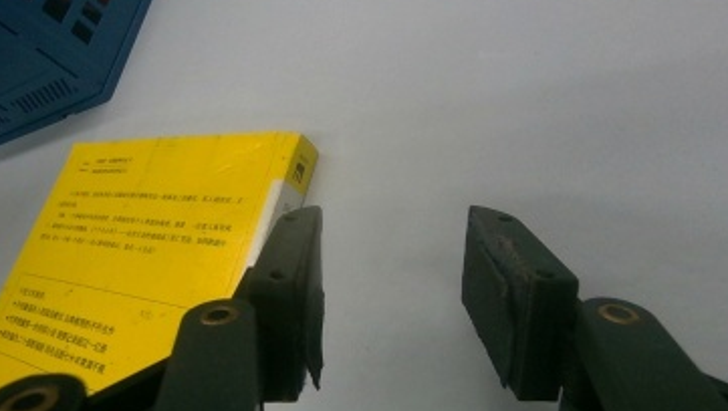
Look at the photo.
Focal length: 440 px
1. Is the yellow book at (x=140, y=242) nearer the camera than the spot at (x=142, y=17), or is it the reverse?
the yellow book at (x=140, y=242)
2. hey which is further back, the spot at (x=452, y=275) or the spot at (x=49, y=71)
the spot at (x=49, y=71)
3. Identify the one closer to the camera: the spot at (x=523, y=89) or the spot at (x=257, y=315).
the spot at (x=257, y=315)
4. what is distance of the spot at (x=595, y=51) to the camera
14 cm
5. Work out how far the spot at (x=61, y=138) is from the camera's viewpoint.
29 cm
6. What's the as-the-crow-flies distance from the spot at (x=452, y=275) to the yellow book at (x=140, y=242)?
12 cm
